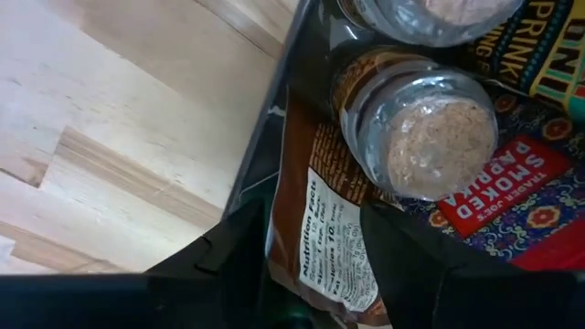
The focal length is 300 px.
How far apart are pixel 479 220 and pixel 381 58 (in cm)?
5.8

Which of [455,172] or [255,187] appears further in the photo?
[255,187]

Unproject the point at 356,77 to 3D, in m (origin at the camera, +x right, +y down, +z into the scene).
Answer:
(0.022, -0.028, 0.098)

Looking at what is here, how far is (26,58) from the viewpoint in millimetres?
122

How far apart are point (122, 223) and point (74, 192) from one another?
2.9 cm

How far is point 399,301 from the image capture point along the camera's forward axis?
78 millimetres

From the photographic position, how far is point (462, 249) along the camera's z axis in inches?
2.58

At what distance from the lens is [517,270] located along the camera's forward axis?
5.7cm

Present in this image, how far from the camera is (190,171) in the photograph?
15.1 cm

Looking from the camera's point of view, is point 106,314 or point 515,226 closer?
point 106,314

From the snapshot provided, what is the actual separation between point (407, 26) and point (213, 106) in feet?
0.297

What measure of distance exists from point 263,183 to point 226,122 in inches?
1.41

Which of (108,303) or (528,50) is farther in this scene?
(528,50)

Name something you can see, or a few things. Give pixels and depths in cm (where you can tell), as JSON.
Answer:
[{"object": "spice jar", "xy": [421, 123], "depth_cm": 7.3}, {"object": "brown packet", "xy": [320, 228]}, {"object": "paprika tin", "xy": [508, 186], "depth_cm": 8.6}]

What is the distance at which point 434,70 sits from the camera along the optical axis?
7.6cm

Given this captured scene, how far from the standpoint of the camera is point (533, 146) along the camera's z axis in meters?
0.087

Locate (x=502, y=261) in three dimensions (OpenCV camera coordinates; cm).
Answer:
(4.4, 2.1, 6.1)

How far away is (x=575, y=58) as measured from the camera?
7.1cm
